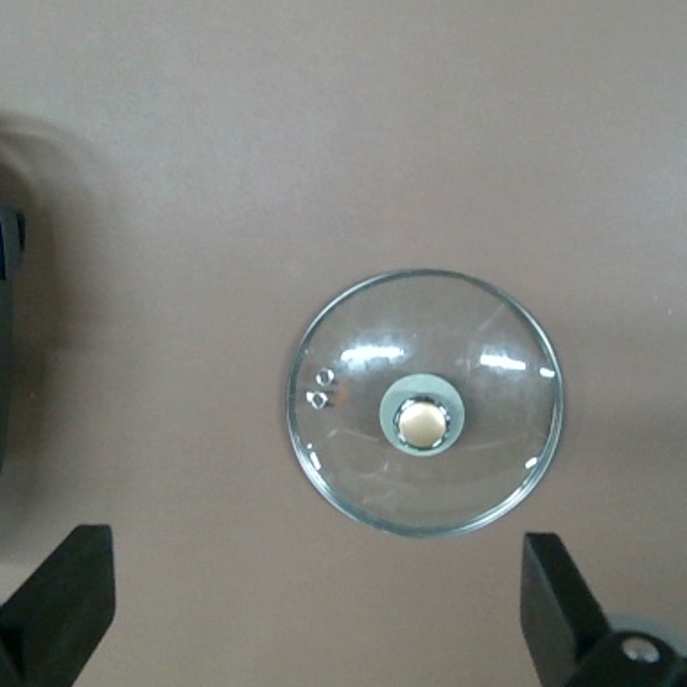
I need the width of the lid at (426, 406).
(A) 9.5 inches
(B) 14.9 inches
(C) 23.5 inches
(A) 9.5 inches
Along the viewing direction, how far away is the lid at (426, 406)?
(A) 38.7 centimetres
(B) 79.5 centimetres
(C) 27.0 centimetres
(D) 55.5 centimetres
(D) 55.5 centimetres
